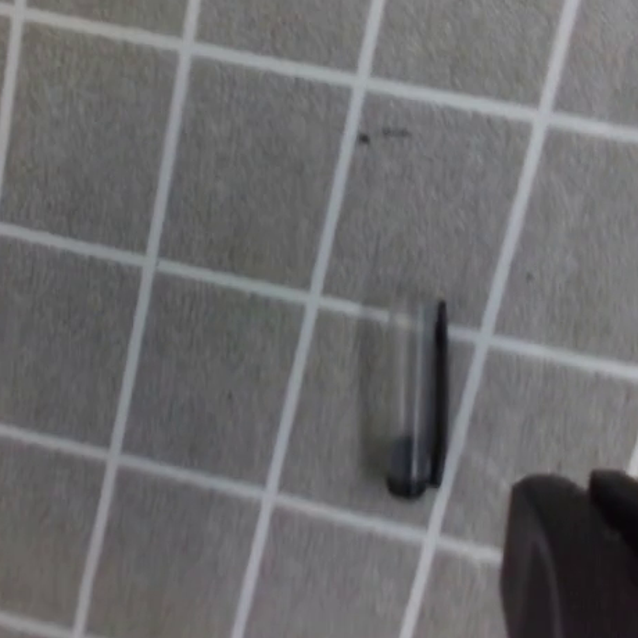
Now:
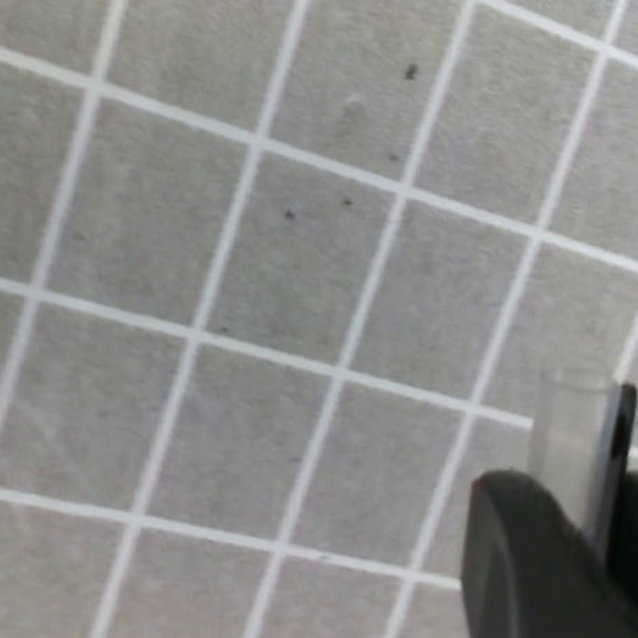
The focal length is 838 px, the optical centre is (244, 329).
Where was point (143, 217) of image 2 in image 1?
[599, 249]
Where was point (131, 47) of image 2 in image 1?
[582, 73]
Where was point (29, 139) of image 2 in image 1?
[476, 181]
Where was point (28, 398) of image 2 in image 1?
[479, 448]
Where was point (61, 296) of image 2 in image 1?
[512, 340]
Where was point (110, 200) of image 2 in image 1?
[562, 235]
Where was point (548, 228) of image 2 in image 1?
out of view
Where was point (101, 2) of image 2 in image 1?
[550, 31]
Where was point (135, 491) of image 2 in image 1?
hidden
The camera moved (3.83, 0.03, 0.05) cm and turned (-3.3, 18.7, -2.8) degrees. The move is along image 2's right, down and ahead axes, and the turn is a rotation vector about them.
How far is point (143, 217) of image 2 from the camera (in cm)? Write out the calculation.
In image 1: (599, 249)
Lens distortion: small
Without the rotation = (599, 249) rotated by (3.3, -18.7, 2.8) degrees = (312, 218)
Shift in x = 312 - 143 = 169 px
Pixels from centre = 312 - 244 = 68 px
Depth = (focal length * move right - pixels from centre * move ahead) / shift = (838 * 3.83 - 68 * 0.05) / 169 = (3209.54 - 3.4) / 169 = 3206.14 / 169 = 19.0 cm
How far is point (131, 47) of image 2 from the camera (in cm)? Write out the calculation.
In image 1: (582, 73)
Lens distortion: small
Without the rotation = (582, 73) rotated by (3.3, -18.7, 2.8) degrees = (307, 50)
Shift in x = 307 - 131 = 176 px
Pixels from centre = 307 - 244 = 63 px
Depth = (focal length * move right - pixels from centre * move ahead) / shift = (838 * 3.83 - 63 * 0.05) / 176 = (3209.54 - 3.15) / 176 = 3206.39 / 176 = 18.2 cm
